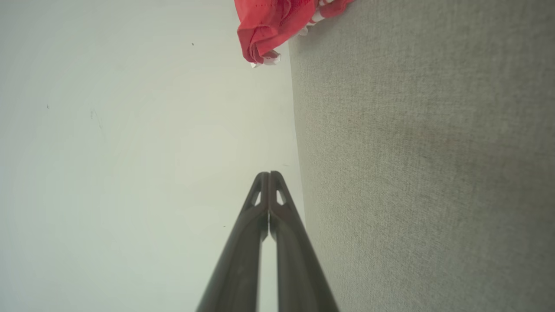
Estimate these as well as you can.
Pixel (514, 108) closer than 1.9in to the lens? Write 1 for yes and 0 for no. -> 0
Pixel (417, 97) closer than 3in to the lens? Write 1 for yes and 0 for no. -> 0
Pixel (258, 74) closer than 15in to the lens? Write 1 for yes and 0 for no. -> 0
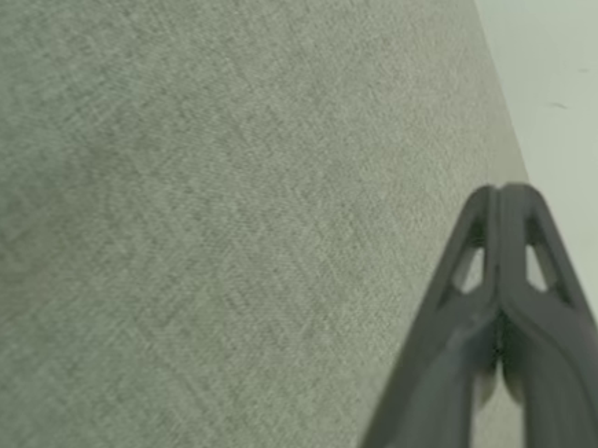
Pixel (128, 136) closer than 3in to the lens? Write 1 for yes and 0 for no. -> 0
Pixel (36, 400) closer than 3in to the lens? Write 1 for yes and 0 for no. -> 0
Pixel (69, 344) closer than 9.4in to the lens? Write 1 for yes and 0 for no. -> 1
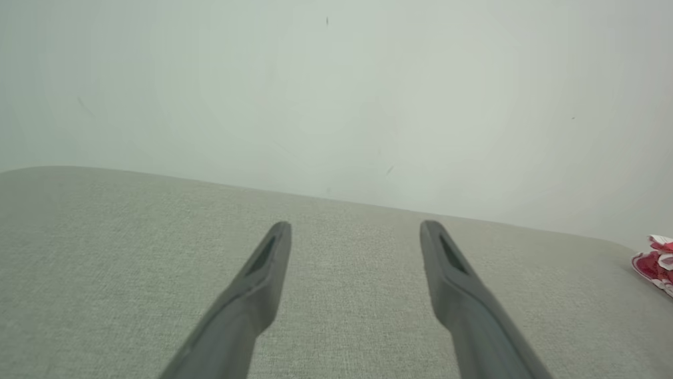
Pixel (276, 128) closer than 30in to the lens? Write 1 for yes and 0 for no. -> 1
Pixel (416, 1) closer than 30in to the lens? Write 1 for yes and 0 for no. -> 1
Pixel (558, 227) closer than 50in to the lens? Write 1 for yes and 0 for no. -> 1
